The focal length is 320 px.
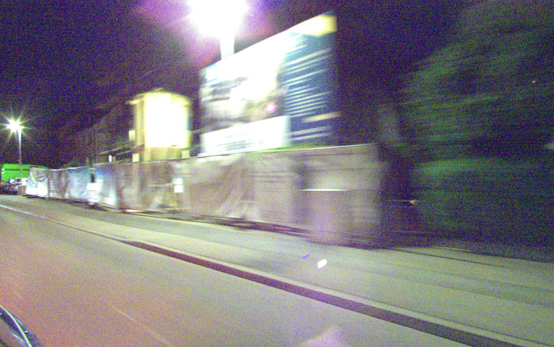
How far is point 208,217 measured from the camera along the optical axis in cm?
941

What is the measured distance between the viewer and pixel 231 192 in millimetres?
8755

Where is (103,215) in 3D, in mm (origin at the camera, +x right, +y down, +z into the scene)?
(-6465, 1522, 11841)

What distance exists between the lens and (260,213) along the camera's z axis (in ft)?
26.6

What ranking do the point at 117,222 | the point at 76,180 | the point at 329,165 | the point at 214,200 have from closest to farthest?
the point at 329,165, the point at 214,200, the point at 117,222, the point at 76,180

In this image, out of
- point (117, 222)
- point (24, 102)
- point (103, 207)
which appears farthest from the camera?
point (24, 102)

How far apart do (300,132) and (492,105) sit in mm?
3939

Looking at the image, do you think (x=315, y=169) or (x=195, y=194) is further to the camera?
(x=195, y=194)

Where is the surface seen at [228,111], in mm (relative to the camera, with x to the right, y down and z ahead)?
(-1473, -1838, 9720)

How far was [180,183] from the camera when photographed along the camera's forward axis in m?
10.1

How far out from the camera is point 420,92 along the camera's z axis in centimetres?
647

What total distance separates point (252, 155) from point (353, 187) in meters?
3.00

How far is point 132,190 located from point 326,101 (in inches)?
325

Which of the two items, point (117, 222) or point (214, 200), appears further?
point (117, 222)

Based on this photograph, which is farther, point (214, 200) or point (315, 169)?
point (214, 200)

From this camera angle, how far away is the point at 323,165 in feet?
22.5

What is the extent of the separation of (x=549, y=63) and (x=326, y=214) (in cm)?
416

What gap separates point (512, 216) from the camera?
5.30 m

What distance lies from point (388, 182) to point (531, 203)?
97.9 inches

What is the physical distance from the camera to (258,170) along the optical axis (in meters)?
8.29

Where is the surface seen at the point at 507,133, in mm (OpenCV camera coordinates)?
(3755, -634, 5240)

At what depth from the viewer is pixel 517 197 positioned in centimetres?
517

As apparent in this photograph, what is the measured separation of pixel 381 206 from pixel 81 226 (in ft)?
28.8
